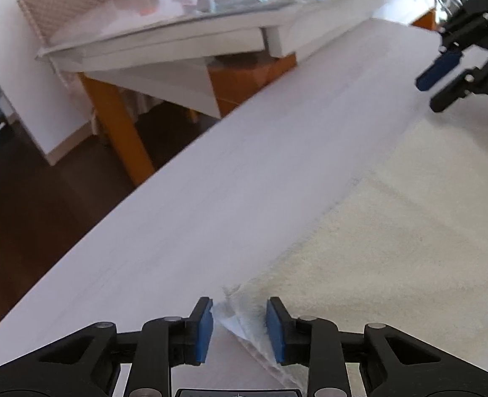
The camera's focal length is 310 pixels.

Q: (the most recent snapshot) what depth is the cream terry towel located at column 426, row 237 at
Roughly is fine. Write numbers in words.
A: nineteen centimetres
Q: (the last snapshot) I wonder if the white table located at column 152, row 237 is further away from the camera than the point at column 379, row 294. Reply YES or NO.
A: YES
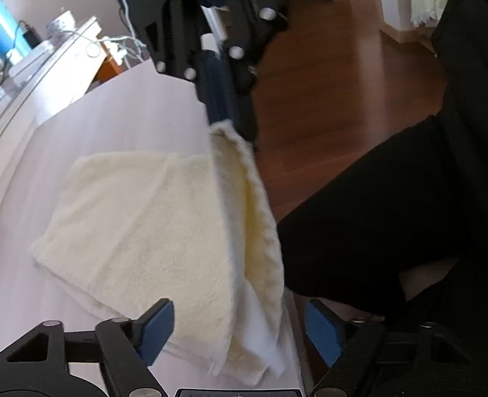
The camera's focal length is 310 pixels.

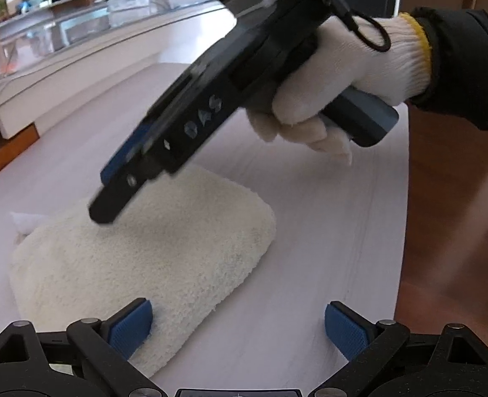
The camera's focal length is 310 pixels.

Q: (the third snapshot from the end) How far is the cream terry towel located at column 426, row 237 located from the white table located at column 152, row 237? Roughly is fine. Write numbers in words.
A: twenty centimetres
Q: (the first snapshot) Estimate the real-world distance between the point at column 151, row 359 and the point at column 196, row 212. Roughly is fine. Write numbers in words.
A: seventeen centimetres
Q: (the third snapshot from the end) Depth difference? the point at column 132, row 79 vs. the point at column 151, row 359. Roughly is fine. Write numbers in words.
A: forty-six centimetres
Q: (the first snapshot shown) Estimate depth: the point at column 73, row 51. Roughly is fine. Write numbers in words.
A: thirty-nine centimetres
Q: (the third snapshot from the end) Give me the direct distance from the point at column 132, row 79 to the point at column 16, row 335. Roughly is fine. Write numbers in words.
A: forty-nine centimetres
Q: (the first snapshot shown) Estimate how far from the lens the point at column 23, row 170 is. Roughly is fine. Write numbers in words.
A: one hundred sixty-four centimetres
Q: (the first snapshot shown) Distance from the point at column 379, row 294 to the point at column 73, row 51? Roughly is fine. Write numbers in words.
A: forty-nine centimetres
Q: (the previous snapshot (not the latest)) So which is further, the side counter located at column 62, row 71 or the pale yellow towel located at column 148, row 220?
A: the side counter
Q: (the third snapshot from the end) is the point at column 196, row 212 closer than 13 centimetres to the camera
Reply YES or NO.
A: NO
